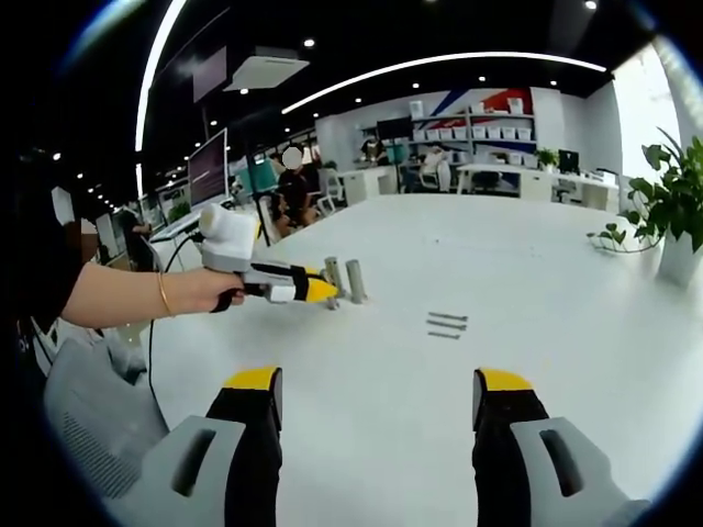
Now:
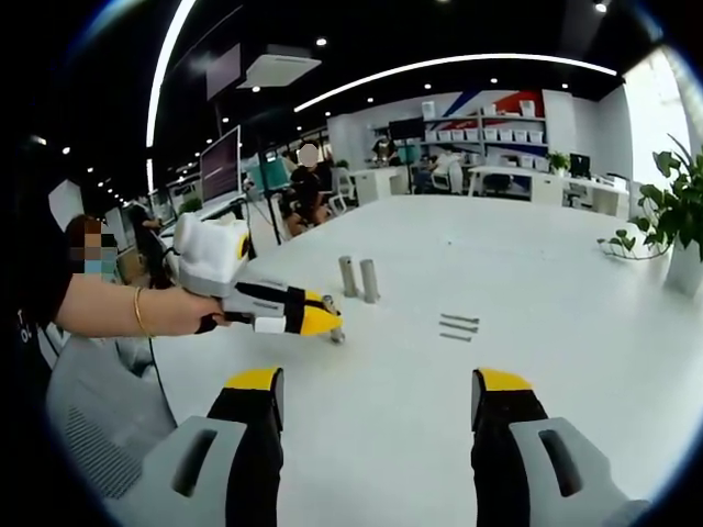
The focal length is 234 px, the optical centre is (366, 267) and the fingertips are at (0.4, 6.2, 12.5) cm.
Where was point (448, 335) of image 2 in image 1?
[437, 333]
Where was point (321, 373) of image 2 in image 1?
[314, 372]
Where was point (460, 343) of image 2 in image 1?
[448, 341]
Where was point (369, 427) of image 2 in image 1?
[362, 427]
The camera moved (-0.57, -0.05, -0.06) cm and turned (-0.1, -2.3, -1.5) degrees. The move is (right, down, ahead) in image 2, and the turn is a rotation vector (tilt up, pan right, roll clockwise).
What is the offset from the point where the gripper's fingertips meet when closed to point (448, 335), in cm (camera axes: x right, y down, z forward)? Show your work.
Match in image 1: (437, 333)
Lens distortion: small
Corrected for the turn = (437, 333) rotated by (0.1, 2.3, 1.5) degrees = (446, 335)
Disparity in x = 446 - 448 = -2 px, too small to triangulate
Estimated depth ≈ 26.0 cm
Right of the camera ≈ 10.0 cm
Down from the camera ≈ 8.1 cm
Offset = (right, down, depth) - fingertips = (10.0, 8.1, 26.0) - (0.4, 6.2, 12.5) = (9.6, 1.9, 13.5) cm
Between the fingers? no
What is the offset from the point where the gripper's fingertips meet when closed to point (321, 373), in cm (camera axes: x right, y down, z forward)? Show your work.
Match in image 1: (314, 372)
Lens distortion: small
Corrected for the turn = (314, 372) rotated by (0.1, 2.3, 1.5) degrees = (321, 369)
Disparity in y = 369 - 373 = -4 px, too small to triangulate
Estimated depth ≈ 23.7 cm
Right of the camera ≈ -5.0 cm
Down from the camera ≈ 11.8 cm
Offset = (right, down, depth) - fingertips = (-5.0, 11.8, 23.7) - (0.4, 6.2, 12.5) = (-5.4, 5.6, 11.2) cm
Between the fingers? no
